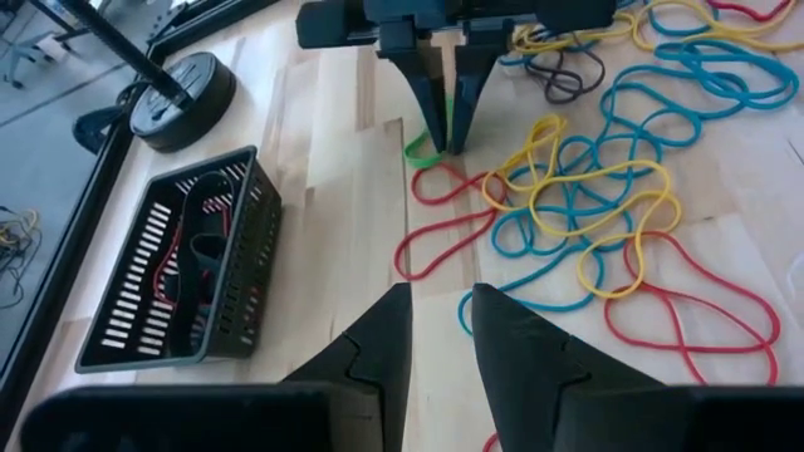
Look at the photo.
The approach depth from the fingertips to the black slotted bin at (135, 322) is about 15.3 cm.
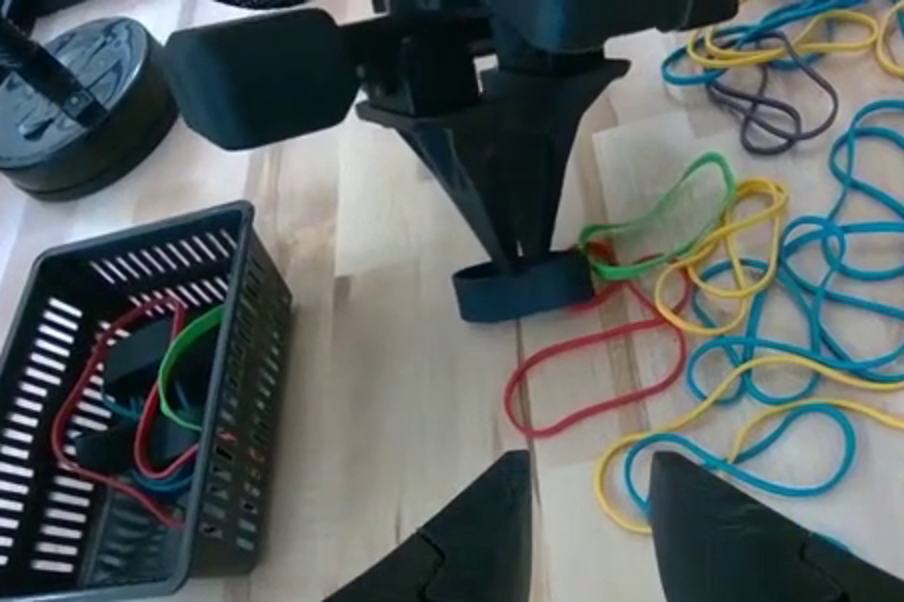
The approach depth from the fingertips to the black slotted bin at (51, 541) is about 12.4 cm.
